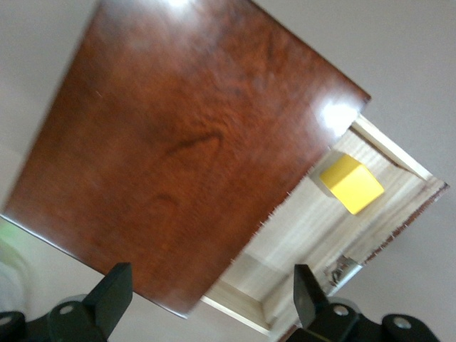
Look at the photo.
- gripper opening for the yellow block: 7 centimetres
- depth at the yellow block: 33 centimetres
